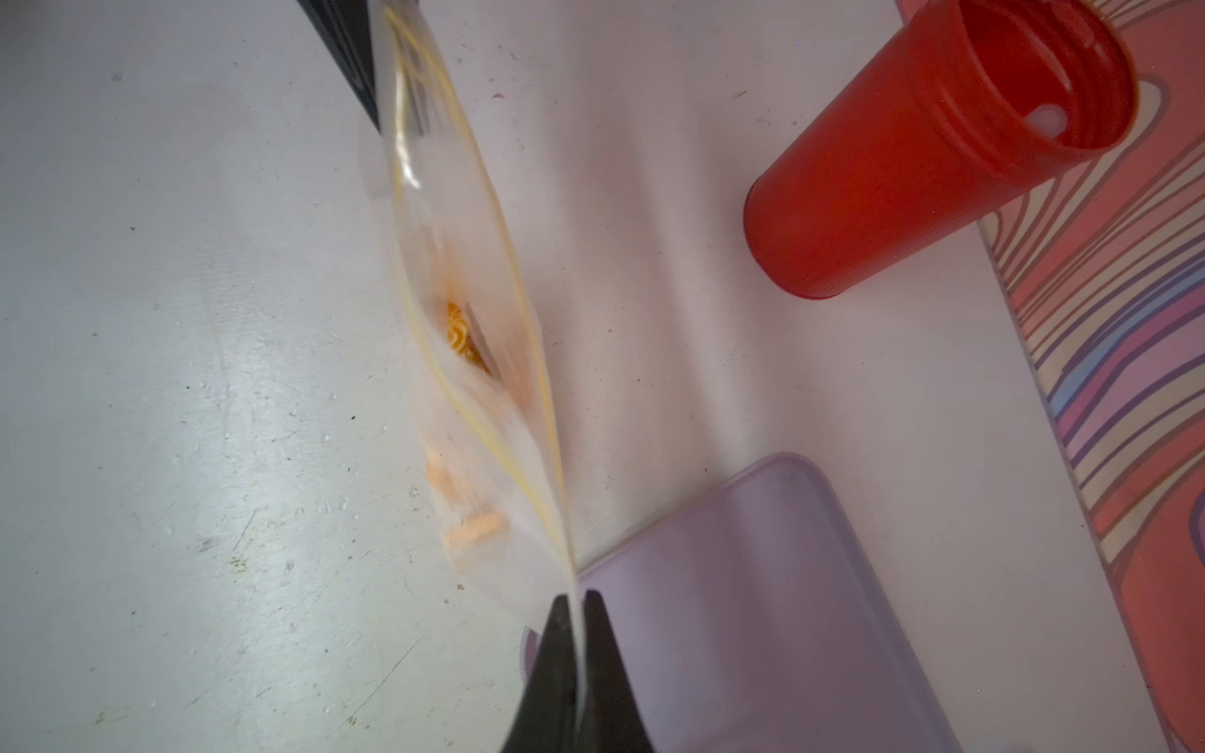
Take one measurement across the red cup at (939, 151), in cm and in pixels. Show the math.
Actual size ≈ 9.6 cm
Opposite edges: (884, 47), (975, 218)
Size in pixels = √((975 − 884)² + (218 − 47)²) = 194 px
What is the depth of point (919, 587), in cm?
30.4
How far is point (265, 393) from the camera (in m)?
0.232
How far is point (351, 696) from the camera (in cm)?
21.5
